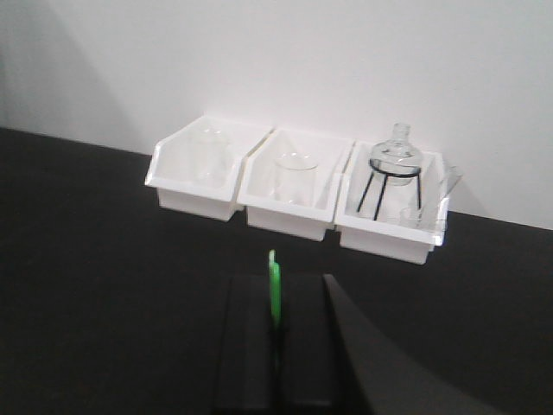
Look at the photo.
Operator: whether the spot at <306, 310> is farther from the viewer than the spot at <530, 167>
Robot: no
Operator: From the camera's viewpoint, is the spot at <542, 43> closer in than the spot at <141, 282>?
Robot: no
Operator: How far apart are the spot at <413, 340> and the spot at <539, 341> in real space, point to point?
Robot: ~0.161 m
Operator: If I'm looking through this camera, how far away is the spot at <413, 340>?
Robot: ~0.517 m
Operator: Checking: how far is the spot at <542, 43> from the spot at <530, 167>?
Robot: ~0.210 m
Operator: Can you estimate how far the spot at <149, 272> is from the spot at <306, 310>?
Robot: ~0.528 m
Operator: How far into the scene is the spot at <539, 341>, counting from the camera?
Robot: ~0.531 m
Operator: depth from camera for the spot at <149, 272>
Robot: ~0.592 m
